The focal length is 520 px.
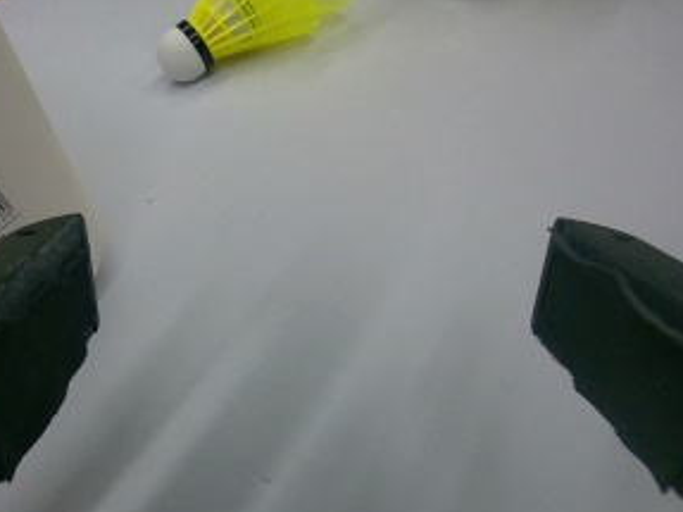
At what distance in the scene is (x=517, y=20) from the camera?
0.940 ft

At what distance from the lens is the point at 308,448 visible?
136mm

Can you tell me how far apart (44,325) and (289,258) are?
0.363 feet

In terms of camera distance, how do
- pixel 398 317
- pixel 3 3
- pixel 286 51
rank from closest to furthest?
pixel 398 317 < pixel 286 51 < pixel 3 3

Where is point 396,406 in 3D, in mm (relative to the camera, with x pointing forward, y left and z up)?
(144, -15, -41)

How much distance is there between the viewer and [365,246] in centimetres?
18.4

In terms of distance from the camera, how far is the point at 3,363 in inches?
2.57

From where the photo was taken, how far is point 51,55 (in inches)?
12.18

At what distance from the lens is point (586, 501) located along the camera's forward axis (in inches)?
4.97

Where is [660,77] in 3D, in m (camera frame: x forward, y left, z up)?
(0.241, -0.137, 0.077)

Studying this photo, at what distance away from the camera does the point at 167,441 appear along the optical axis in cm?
13.8

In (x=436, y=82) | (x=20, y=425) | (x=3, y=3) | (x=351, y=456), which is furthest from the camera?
(x=3, y=3)

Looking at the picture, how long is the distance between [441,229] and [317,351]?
65mm

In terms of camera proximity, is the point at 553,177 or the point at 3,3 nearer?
the point at 553,177

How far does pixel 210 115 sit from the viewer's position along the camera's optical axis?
0.248 m

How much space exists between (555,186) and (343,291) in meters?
0.089

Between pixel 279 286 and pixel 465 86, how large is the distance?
0.455 feet

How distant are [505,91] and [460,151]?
48 millimetres

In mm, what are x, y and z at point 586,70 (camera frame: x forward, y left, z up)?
(248, -110, 84)

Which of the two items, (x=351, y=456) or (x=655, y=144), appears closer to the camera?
(x=351, y=456)

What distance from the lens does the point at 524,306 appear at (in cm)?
16.4

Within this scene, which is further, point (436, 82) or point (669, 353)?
point (436, 82)

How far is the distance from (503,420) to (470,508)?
0.082 feet
